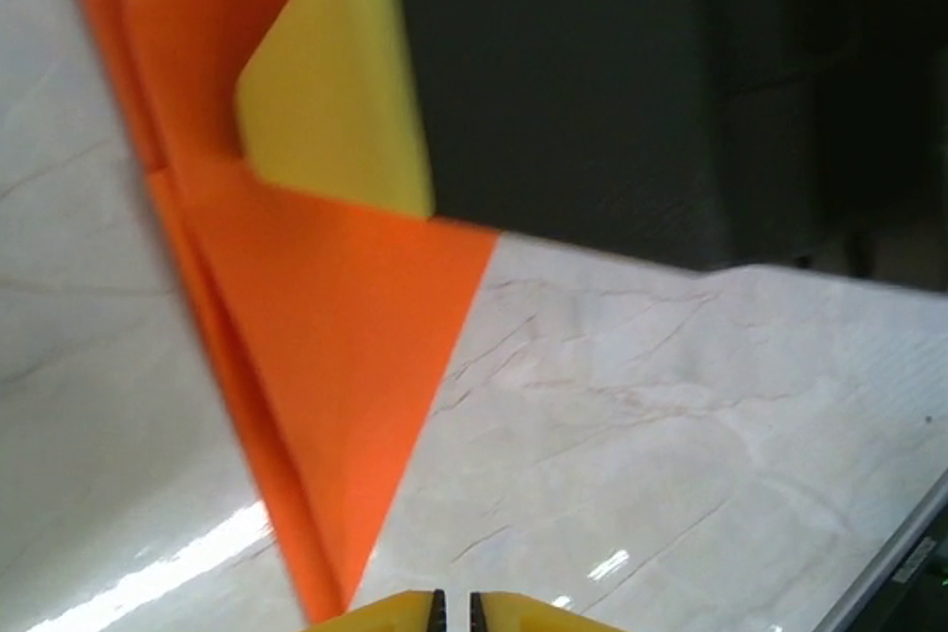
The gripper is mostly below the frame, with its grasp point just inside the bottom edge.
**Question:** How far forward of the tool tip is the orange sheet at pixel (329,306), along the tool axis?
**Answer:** 0.052m.

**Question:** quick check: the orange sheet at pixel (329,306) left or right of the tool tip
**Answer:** Left.

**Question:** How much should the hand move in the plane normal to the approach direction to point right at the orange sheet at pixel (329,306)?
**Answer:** Left by 0.023m; up by 0.025m.

